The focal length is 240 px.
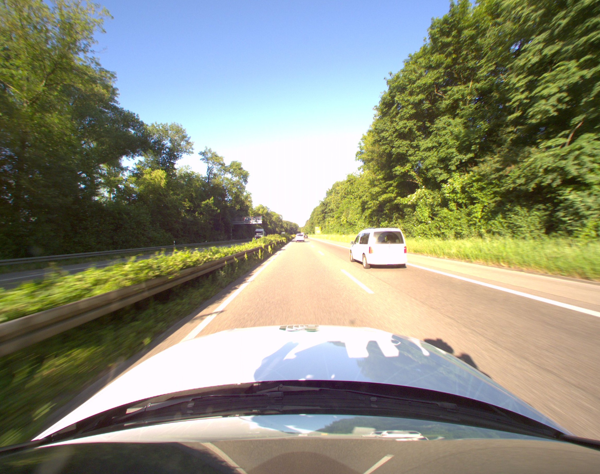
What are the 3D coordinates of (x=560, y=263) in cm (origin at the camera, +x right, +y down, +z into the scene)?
(859, 86, 814)

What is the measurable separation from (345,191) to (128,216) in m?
52.9

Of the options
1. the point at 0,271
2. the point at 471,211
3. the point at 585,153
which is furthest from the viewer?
the point at 471,211

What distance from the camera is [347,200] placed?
61716mm

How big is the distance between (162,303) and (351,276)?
233 inches

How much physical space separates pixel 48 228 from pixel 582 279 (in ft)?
94.4

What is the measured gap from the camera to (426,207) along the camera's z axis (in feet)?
74.4

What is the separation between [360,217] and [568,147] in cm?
3345

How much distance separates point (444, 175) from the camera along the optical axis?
19.7m

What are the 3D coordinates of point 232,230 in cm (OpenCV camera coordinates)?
(-2078, -185, 7412)

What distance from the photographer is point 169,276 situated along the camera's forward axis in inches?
191

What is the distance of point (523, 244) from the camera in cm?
1199

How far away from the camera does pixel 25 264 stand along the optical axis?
1536cm

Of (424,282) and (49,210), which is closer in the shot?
(424,282)

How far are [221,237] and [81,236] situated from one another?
39.8m

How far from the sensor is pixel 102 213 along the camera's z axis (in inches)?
926

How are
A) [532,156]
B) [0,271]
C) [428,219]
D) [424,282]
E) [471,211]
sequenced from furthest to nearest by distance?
[428,219] → [471,211] → [0,271] → [532,156] → [424,282]

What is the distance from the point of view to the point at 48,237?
17.4m

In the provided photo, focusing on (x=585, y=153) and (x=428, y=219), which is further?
(x=428, y=219)

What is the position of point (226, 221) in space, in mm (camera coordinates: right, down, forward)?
(-19850, -3966, 64208)

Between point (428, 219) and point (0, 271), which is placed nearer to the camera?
point (0, 271)

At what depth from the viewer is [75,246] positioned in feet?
64.6

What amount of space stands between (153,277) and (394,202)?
27.2 m
